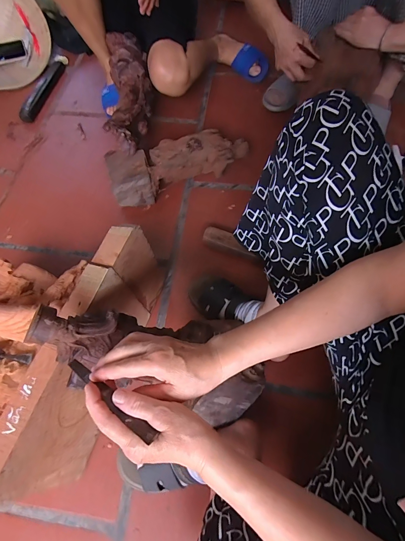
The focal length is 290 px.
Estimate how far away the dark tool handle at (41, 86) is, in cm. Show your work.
Opposite edges: (63, 55), (23, 122)
Physical size ≈ 27.0 cm
Apparent size = √((63 − 23)² + (122 − 55)²) = 78 px
Depth = focal length × physical size / apparent size = 290 × 27.0 / 78 = 100.4 cm
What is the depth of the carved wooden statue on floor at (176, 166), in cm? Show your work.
Opposite edges: (110, 182), (248, 151)
Physical size ≈ 38.4 cm
Apparent size = √((248 − 110)² + (182 − 151)²) = 141 px
Depth = focal length × physical size / apparent size = 290 × 38.4 / 141 = 79.0 cm
